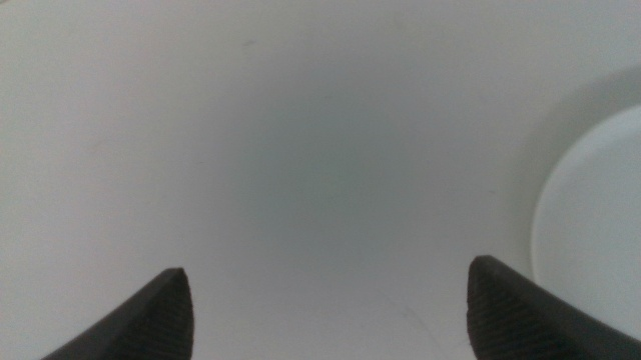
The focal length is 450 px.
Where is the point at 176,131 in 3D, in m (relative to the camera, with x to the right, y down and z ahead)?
(-0.110, -0.037, 0.349)

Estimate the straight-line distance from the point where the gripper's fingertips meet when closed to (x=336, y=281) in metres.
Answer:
0.20

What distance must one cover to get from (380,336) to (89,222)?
0.23 m

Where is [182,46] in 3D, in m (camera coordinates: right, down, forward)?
(-0.107, -0.105, 0.356)

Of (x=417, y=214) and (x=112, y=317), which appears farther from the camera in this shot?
(x=417, y=214)

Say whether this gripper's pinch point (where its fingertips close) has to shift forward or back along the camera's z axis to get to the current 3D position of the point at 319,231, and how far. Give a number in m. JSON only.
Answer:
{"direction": "forward", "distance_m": 0.201}

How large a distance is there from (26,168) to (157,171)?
4.52 inches

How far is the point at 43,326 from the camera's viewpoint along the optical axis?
349 millimetres

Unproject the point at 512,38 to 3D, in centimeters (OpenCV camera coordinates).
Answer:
(13.2, -9.8, 31.4)

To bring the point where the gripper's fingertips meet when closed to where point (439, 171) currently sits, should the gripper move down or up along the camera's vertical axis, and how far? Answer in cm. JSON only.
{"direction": "up", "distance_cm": 3.7}

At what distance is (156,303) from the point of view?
0.10 metres

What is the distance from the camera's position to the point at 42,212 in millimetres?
361

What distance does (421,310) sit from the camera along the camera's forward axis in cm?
30.2

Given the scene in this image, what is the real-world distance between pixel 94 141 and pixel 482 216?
11.67 inches

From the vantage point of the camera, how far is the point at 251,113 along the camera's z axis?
34.0cm

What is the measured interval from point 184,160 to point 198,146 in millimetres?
15

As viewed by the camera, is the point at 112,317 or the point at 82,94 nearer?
the point at 112,317

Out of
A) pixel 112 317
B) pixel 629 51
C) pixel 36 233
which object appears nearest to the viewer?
pixel 112 317

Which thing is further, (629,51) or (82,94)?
(82,94)

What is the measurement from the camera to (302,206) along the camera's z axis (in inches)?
12.79

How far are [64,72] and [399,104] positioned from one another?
0.891 feet

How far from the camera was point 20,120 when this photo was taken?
1.229 ft

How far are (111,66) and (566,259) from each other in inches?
14.19

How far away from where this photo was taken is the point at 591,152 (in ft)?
0.96

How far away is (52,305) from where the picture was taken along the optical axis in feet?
1.15

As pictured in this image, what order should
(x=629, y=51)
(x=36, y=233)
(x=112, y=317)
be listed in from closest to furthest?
(x=112, y=317), (x=629, y=51), (x=36, y=233)

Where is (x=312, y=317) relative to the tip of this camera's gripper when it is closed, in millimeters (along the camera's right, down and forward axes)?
(-9, 64, 193)
